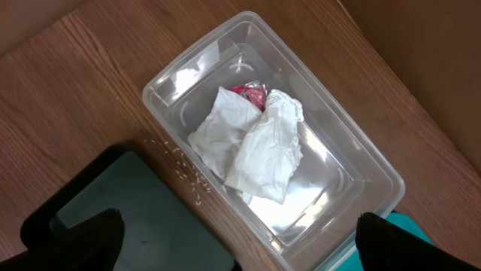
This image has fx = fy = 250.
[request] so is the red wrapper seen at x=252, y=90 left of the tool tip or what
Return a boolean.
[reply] False
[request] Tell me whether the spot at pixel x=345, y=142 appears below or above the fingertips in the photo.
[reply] In the photo, the spot at pixel x=345, y=142 is above the fingertips.
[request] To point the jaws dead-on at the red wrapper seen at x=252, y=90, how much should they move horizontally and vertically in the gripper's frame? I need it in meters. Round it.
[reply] To line the gripper up with the red wrapper seen at x=252, y=90 in its own frame, it should move 0.02 m to the right and 0.03 m down.
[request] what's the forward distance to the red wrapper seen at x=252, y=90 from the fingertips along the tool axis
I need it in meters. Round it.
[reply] The gripper's remaining advance to be level with the red wrapper seen at x=252, y=90 is 0.31 m.
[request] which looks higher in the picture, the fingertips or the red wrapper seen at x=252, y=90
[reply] In the picture, the red wrapper seen at x=252, y=90 appears higher than the fingertips.
